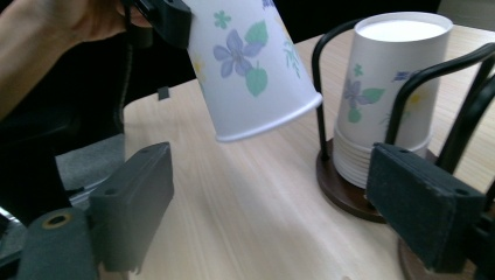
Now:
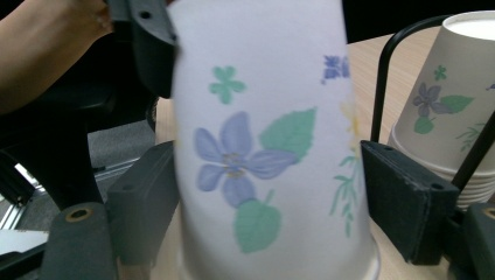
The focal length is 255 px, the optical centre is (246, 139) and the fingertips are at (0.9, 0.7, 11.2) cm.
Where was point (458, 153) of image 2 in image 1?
[383, 136]
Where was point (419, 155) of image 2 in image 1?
[355, 141]
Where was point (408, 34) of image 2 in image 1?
[332, 37]
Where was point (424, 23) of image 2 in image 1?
[344, 26]
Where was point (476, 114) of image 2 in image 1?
[389, 102]
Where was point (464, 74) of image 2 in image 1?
[374, 70]
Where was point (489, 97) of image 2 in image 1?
[395, 88]
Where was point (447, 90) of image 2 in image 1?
[365, 84]
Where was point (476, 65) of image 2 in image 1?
[381, 63]
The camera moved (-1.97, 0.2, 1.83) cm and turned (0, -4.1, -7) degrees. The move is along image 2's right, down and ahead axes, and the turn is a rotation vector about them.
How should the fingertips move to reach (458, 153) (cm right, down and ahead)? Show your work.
Same point in image 1: (383, 136)
Lens distortion: small
With the camera's turn undone = (383, 136) rotated by (0, 4.1, 7) degrees = (407, 154)
Parallax in x = 407 - 458 = -51 px
Pixels from centre = 407 - 246 = 161 px
Depth = (focal length · move right - pixels from centre · move ahead) / parallax = (255 · (-1.97) - 161 · 1.83) / (-51) = (-502.35 - 294.63) / (-51) = -796.98 / (-51) = 15.6 cm
Right of the camera = (x - centre x) · depth / focal length = (458 - 246) · 15.6 / 255 = 13.0 cm
Down from the camera = (y - centre y) · depth / focal length = (153 - 139) · 15.6 / 255 = 0.9 cm
From the fingertips = (right, down, depth) - fingertips = (13.0, 0.9, 15.6) - (0.9, 0.7, 11.2) = (12.1, 0.2, 4.4) cm
Between the fingers? no
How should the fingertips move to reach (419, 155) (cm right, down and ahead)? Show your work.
Same point in image 1: (355, 141)
Lens distortion: small
With the camera's turn undone = (355, 141) rotated by (0, 4.1, 7) degrees = (376, 156)
Parallax in x = 376 - 419 = -43 px
Pixels from centre = 376 - 246 = 130 px
Depth = (focal length · move right - pixels from centre · move ahead) / parallax = (255 · (-1.97) - 130 · 1.83) / (-43) = (-502.35 - 237.9) / (-43) = -740.25 / (-43) = 17.2 cm
Right of the camera = (x - centre x) · depth / focal length = (419 - 246) · 17.2 / 255 = 11.7 cm
Down from the camera = (y - centre y) · depth / focal length = (155 - 139) · 17.2 / 255 = 1.1 cm
From the fingertips = (right, down, depth) - fingertips = (11.7, 1.1, 17.2) - (0.9, 0.7, 11.2) = (10.8, 0.4, 6.0) cm
Between the fingers? no
